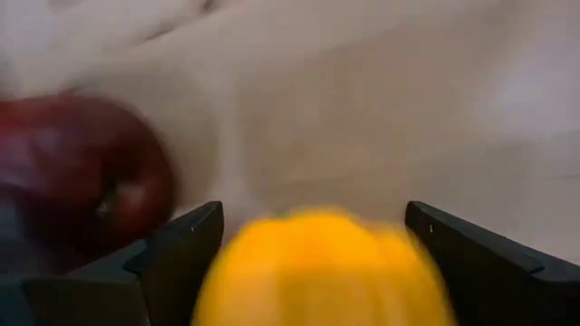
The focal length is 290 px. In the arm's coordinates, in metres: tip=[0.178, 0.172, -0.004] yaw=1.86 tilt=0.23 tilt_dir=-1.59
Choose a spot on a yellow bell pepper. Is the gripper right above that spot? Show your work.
Yellow bell pepper: pixel (317, 273)
Where the gripper would land: (319, 216)
Offset right in the picture: about 0.005 m
Offset up in the picture: about 0.004 m
Picture right, in the arm's axes = (cos(yaw), sin(yaw)) = (cos(1.86), sin(1.86)) = (-0.285, 0.958)
Picture up, in the arm's axes = (-sin(yaw), cos(yaw)) = (-0.958, -0.285)
Move = offset right * picture right + offset up * picture up = 0.005 * (-0.285, 0.958) + 0.004 * (-0.958, -0.285) = (-0.005, 0.004) m
Goal = tip + move = (0.178, 0.172) + (-0.005, 0.004) = (0.173, 0.176) m
Distance to move = sqrt((-0.005)^2 + 0.004^2) = 0.006 m
Lined up (within 0.02 m)? 0.006 < 0.02, so yes
